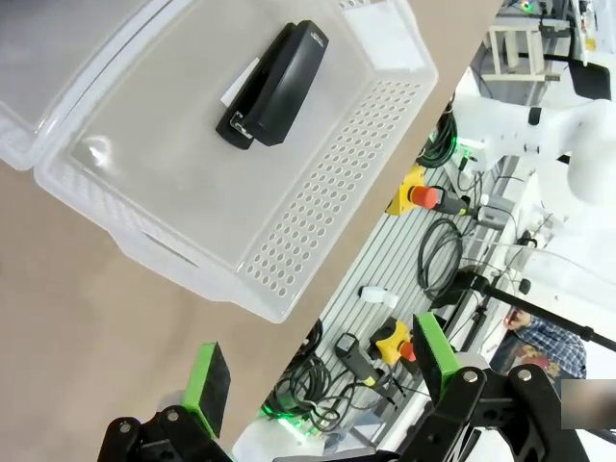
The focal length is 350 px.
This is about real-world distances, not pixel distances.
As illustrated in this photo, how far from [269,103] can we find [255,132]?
2.3cm

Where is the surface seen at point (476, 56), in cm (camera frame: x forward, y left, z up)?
(193.2, -112.2, 120.4)

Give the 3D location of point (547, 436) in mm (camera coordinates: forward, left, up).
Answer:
(63, -60, -51)

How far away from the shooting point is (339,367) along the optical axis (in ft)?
2.279

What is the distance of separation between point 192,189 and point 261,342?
190mm

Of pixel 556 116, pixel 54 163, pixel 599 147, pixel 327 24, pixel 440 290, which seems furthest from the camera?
pixel 440 290

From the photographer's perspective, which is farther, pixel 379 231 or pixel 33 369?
pixel 379 231

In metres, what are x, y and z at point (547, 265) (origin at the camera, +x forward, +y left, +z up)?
(0.773, -0.630, -0.076)

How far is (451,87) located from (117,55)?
1.538ft

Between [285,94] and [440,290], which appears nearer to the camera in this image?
[285,94]

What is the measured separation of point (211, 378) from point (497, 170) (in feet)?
3.560

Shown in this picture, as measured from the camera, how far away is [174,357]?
0.305 meters

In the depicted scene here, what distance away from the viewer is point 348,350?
666 mm

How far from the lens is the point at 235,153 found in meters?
0.285

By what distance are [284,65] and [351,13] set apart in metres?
0.121

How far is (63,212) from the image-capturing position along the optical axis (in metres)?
0.208

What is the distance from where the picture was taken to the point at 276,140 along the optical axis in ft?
0.802

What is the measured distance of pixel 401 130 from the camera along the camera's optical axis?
0.302 metres

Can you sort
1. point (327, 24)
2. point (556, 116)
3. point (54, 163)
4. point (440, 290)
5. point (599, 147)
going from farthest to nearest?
point (440, 290)
point (556, 116)
point (599, 147)
point (327, 24)
point (54, 163)

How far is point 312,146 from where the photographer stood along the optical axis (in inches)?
13.22

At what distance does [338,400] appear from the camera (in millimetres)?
686

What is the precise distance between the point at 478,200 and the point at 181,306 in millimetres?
864

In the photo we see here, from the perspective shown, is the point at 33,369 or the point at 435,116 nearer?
the point at 33,369
